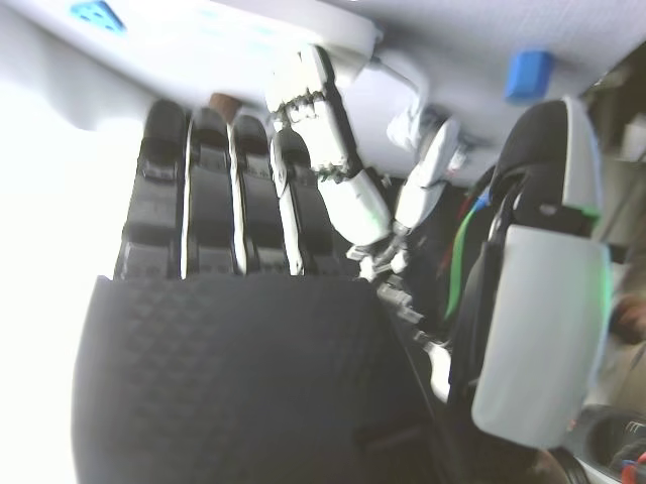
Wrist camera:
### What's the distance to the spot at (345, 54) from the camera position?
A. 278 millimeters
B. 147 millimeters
A

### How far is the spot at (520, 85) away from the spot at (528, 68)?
15 millimeters

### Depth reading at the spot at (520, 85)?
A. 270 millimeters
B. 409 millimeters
A

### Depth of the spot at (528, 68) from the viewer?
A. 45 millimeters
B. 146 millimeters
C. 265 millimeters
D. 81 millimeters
C

